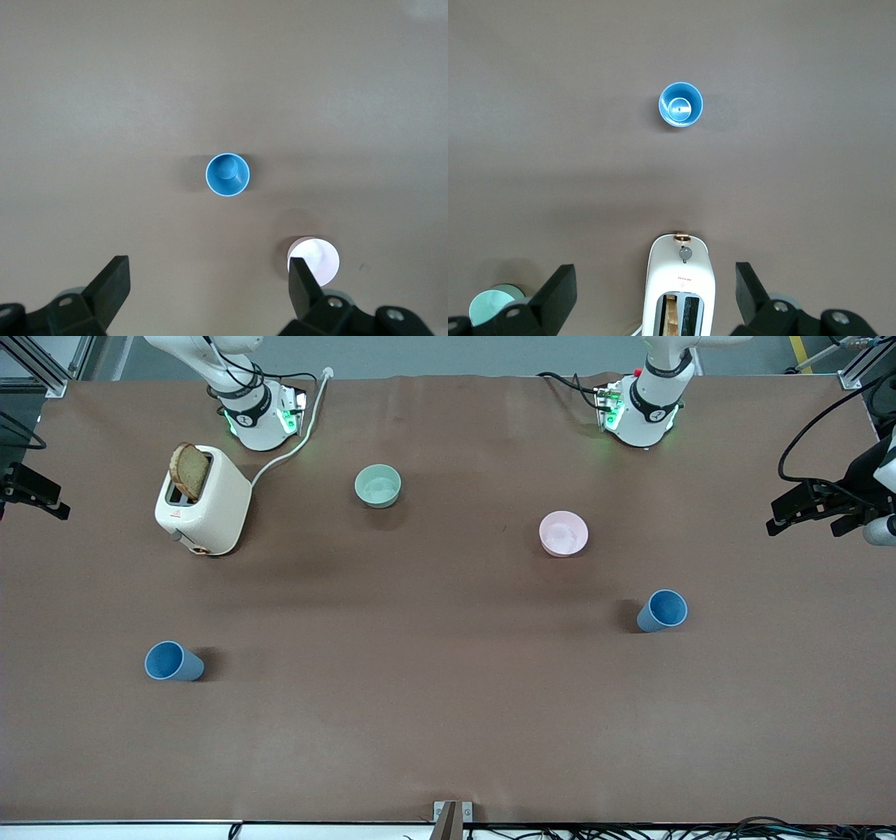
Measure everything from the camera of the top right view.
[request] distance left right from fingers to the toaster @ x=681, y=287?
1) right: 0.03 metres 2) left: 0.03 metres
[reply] 1
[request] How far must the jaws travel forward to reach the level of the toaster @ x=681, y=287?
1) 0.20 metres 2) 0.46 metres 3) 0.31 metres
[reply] 3
